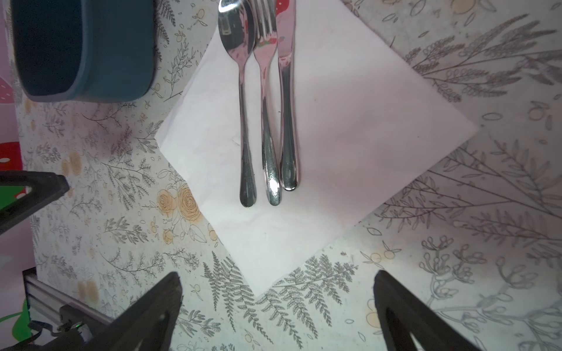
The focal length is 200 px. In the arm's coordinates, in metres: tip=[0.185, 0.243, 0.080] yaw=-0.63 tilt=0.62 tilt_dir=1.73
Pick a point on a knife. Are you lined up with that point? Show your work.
Knife: at (287, 106)
Going straight down, the gripper lands at: (314, 236)
Error right in the picture ~ -0.020 m
Error up in the picture ~ 0.095 m
Picture right, in the arm's axes = (cos(yaw), sin(yaw)) = (cos(-0.63), sin(-0.63)) = (0.808, -0.589)
Picture up, in the arm's axes = (-sin(yaw), cos(yaw)) = (0.589, 0.808)
Move = error right * picture right + error up * picture up = -0.020 * (0.808, -0.589) + 0.095 * (0.589, 0.808) = (0.040, 0.089) m
Target = tip + move = (0.185, 0.243) + (0.040, 0.089) = (0.225, 0.332) m
Distance to move = sqrt(0.040**2 + 0.089**2) = 0.098 m
Lined up (within 0.02 m)? 0.098 >= 0.02, so no
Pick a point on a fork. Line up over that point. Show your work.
Fork: at (267, 122)
Going straight down, the gripper lands at: (314, 236)
Error right in the picture ~ -0.039 m
Error up in the picture ~ 0.086 m
Picture right, in the arm's axes = (cos(yaw), sin(yaw)) = (cos(-0.63), sin(-0.63)) = (0.808, -0.589)
Picture up, in the arm's axes = (-sin(yaw), cos(yaw)) = (0.589, 0.808)
Move = error right * picture right + error up * picture up = -0.039 * (0.808, -0.589) + 0.086 * (0.589, 0.808) = (0.019, 0.092) m
Target = tip + move = (0.185, 0.243) + (0.019, 0.092) = (0.204, 0.335) m
Distance to move = sqrt(0.019**2 + 0.092**2) = 0.094 m
Already lined up (within 0.02 m)? 0.094 >= 0.02, so no
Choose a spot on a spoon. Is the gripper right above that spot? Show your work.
Spoon: at (245, 122)
Going straight down, the gripper lands at: (314, 236)
Error right in the picture ~ -0.061 m
Error up in the picture ~ 0.088 m
Picture right, in the arm's axes = (cos(yaw), sin(yaw)) = (cos(-0.63), sin(-0.63)) = (0.808, -0.589)
Picture up, in the arm's axes = (-sin(yaw), cos(yaw)) = (0.589, 0.808)
Move = error right * picture right + error up * picture up = -0.061 * (0.808, -0.589) + 0.088 * (0.589, 0.808) = (0.003, 0.107) m
Target = tip + move = (0.185, 0.243) + (0.003, 0.107) = (0.188, 0.350) m
Distance to move = sqrt(0.003**2 + 0.107**2) = 0.107 m
Lined up (within 0.02 m)? 0.107 >= 0.02, so no
